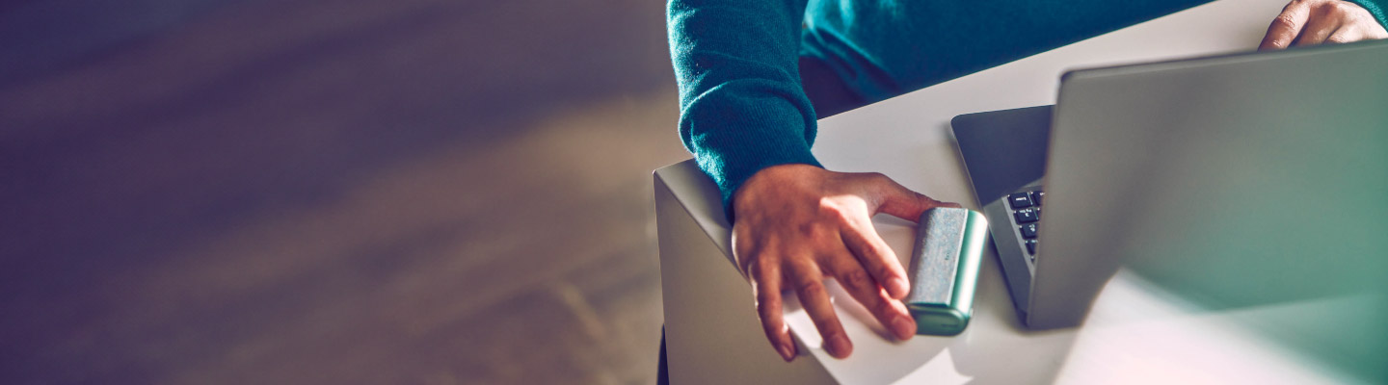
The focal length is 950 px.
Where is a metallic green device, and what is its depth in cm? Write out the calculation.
Position in the image: (946, 269)
Edge pixels: (933, 334), (955, 208)
Size in pixels = sqrt((955 - 933)**2 + (334 - 208)**2) = 128 px
Actual size ~ 9.5 cm
Distance from the camera = focal length * actual size / size in pixels = 950 * 9.5 / 128 = 70.5 cm
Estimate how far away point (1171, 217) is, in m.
0.614
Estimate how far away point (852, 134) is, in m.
0.895
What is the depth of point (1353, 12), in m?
0.943
